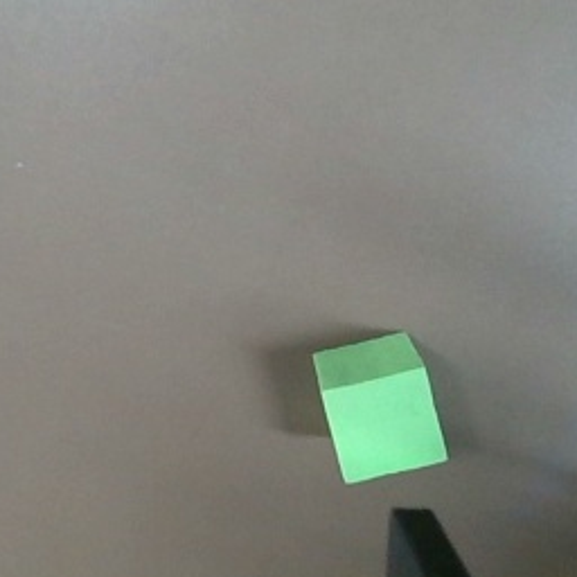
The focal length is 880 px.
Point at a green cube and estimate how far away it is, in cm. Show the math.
Location: (377, 400)
Opposite edges: (364, 343), (396, 472)
Apparent size = sqrt((396 - 364)^2 + (472 - 343)^2) = 133 px
Real size ≈ 7.8 cm
Depth = focal length * real size / apparent size = 880 * 7.8 / 133 = 51.6 cm
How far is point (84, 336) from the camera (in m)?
0.561
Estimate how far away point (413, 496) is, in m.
0.569
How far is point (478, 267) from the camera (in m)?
0.539
